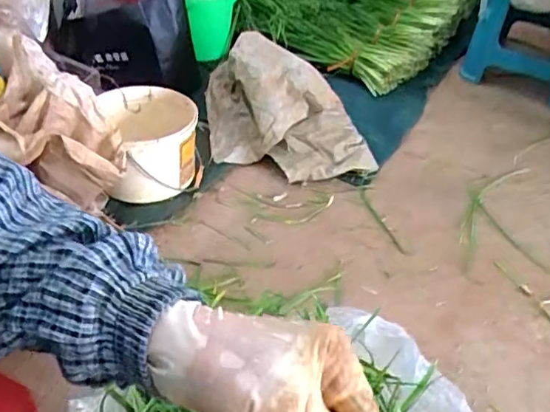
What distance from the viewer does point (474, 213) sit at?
1101 millimetres

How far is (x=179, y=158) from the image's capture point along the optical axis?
107.6cm

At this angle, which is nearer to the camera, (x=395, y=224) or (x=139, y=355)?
(x=139, y=355)

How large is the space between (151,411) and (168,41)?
0.864 m

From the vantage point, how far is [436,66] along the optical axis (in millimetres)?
1388

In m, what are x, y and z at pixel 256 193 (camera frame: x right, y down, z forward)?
(-0.036, -0.024, 1.153)

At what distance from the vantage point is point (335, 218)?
43.88 inches

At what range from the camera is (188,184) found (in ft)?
3.686

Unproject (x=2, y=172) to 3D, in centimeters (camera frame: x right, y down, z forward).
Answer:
(-14.7, -1.8, 31.4)

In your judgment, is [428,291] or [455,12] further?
[455,12]

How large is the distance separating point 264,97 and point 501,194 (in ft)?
1.664

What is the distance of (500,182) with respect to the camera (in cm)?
117.5

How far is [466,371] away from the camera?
2.846ft

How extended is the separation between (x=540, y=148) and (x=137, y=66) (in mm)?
907

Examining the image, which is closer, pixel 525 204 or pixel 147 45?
pixel 525 204

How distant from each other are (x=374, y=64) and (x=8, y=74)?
2.386 feet

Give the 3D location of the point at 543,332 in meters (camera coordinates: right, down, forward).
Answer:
(0.431, 0.203, 0.928)

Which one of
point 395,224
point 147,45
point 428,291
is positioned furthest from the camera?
point 147,45

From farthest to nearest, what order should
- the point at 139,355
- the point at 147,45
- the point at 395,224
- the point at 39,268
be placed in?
the point at 147,45
the point at 395,224
the point at 39,268
the point at 139,355

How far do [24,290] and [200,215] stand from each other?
81.5 centimetres

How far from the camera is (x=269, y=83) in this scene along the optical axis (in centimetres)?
111.8

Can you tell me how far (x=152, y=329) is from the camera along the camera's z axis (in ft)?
0.859

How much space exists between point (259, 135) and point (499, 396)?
637 mm
